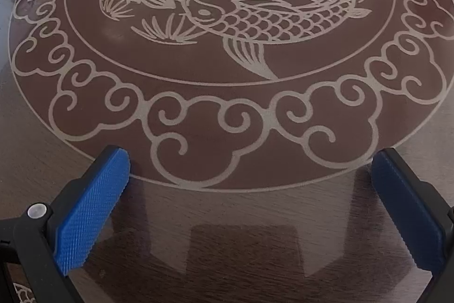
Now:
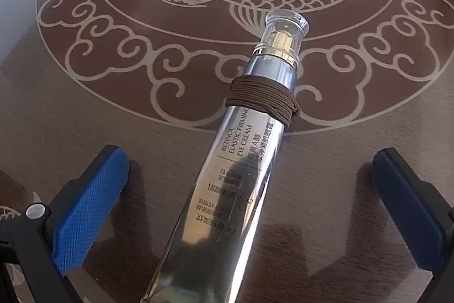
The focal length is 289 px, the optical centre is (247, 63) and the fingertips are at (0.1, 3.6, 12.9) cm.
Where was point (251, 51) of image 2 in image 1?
[254, 93]
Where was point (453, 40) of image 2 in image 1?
out of view
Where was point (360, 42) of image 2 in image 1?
[367, 68]
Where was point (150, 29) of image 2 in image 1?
[138, 74]
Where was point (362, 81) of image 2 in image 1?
[374, 113]
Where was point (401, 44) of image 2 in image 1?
[407, 65]
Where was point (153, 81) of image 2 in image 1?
[151, 137]
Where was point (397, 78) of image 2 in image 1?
[408, 104]
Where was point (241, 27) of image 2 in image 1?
[238, 64]
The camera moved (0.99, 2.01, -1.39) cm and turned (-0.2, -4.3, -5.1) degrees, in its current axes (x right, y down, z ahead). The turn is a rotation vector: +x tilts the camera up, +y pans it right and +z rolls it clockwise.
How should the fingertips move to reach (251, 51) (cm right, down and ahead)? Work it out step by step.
Match in image 1: (254, 93)
Lens distortion: small
Corrected for the turn = (254, 93) rotated by (0.2, 4.3, 5.1) degrees = (273, 94)
Parallax in y = 94 − 51 = 43 px
Pixels from centre = 94 − 63 = 31 px
Depth = (focal length × move down − pixels from centre × move ahead) ÷ parallax = (289 × 2.01 − 31 × (-1.39)) ÷ 43 = (580.89 − (-43.09)) ÷ 43 = 623.98 ÷ 43 = 14.5 cm
Right of the camera = (x − centre x) × depth ÷ focal length = (251 − 247) × 14.5 ÷ 289 = 0.2 cm
Down from the camera = (y − centre y) × depth ÷ focal length = (51 − 63) × 14.5 ÷ 289 = -0.6 cm
From the fingertips = (right, down, depth) − fingertips = (0.2, -0.6, 14.5) − (0.1, 3.6, 12.9) = (0.1, -4.2, 1.6) cm
Between the fingers? no
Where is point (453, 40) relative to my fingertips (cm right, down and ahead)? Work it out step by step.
Match in image 1: out of view, so can't triangulate
Estimated depth ≈ 15.4 cm
Right of the camera ≈ 13.5 cm
Down from the camera ≈ -1.5 cm
From the fingertips = (right, down, depth) − fingertips = (13.5, -1.5, 15.4) − (0.1, 3.6, 12.9) = (13.4, -5.1, 2.5) cm
Between the fingers? no
